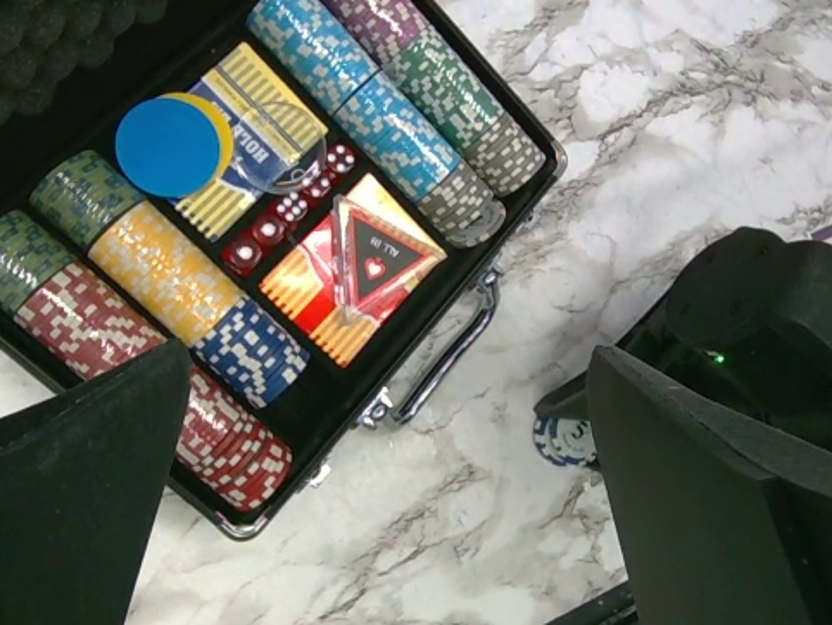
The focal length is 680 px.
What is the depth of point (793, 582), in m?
0.069
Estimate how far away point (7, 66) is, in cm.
26.6
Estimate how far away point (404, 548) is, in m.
0.408
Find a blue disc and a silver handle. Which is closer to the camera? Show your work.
Blue disc: at (166, 140), depth ≈ 33.6 cm
Silver handle: at (485, 287), depth ≈ 40.6 cm
Depths: 33.6 < 40.6
Answer: blue disc
